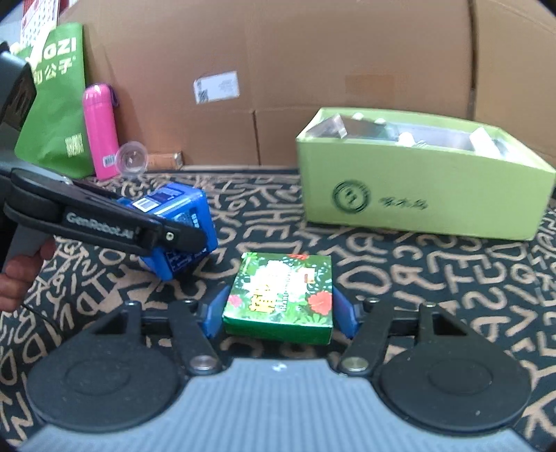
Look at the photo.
In the image, to move the green box at pixel (420,195) to the flowery green packet, is the direction down or up? -> down
Given that the green box at pixel (420,195) won't move, must the flowery green packet go left or right to reach it? -> right
Does the flowery green packet measure less than 10 cm in width? Answer yes or no. -> yes
Looking at the flowery green packet, would the green box at pixel (420,195) have to come closer to the camera or go farther from it to end up there? -> closer
